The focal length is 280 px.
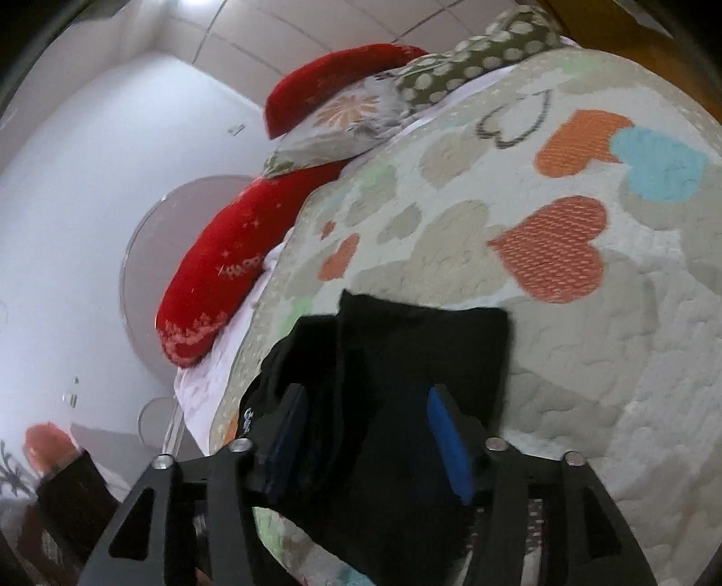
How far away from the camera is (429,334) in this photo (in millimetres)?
185

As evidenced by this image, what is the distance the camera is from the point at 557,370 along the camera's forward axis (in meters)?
0.119

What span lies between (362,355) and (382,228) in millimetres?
194

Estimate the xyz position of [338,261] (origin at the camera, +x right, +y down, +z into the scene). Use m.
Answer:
(-0.037, -0.084, 0.401)

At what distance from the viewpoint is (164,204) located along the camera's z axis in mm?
1294

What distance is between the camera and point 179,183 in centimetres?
140.7

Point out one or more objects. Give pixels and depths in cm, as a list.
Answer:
- pants (420,361): 17.7 cm
- patterned pillow (352,117): 55.2 cm

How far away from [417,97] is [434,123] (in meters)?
0.134

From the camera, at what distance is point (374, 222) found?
0.372 metres

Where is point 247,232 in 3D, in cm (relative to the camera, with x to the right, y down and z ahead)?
(-33.3, -24.7, 72.2)

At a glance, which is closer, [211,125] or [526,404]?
[526,404]

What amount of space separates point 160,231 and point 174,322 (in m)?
0.908

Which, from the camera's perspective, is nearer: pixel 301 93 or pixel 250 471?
pixel 250 471

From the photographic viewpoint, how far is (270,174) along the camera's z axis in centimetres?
68.7

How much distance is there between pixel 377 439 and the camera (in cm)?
17.2

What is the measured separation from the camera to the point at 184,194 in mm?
1378

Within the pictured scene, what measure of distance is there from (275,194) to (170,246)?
1058 millimetres

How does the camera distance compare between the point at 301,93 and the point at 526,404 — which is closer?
the point at 526,404
